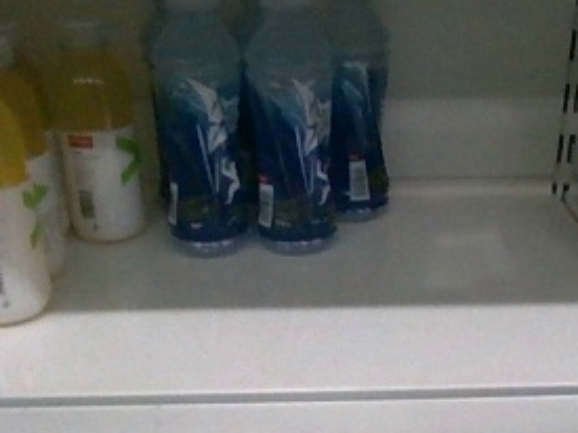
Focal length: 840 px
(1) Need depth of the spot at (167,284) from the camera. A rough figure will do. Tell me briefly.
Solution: Roughly 26 inches.
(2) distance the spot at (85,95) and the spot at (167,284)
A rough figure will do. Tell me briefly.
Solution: Roughly 7 inches in a straight line.
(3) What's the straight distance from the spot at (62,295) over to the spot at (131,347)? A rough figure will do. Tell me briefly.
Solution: Just about 4 inches.
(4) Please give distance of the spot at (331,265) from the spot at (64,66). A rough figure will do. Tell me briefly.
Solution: 10 inches or so.
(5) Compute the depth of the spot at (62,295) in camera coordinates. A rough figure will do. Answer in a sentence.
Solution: I'd say 26 inches.
